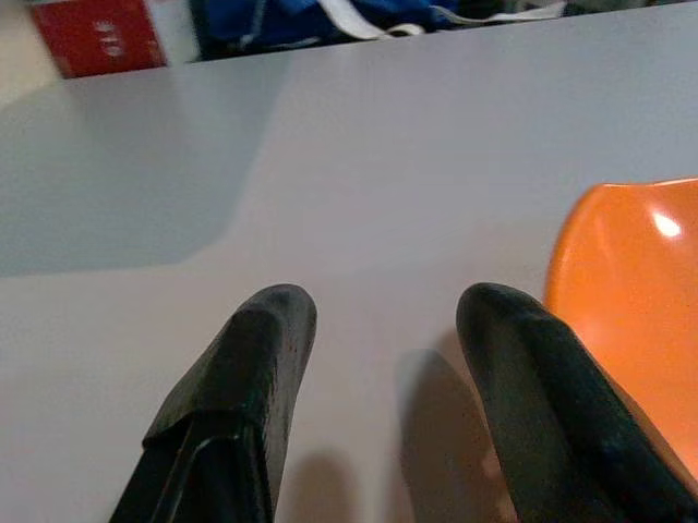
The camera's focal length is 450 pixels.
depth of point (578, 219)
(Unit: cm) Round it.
13

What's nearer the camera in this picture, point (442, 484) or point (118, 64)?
point (442, 484)

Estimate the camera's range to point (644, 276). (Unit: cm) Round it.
13

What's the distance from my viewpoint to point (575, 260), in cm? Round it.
12

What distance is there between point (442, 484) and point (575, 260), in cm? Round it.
7

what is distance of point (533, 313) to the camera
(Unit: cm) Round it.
8

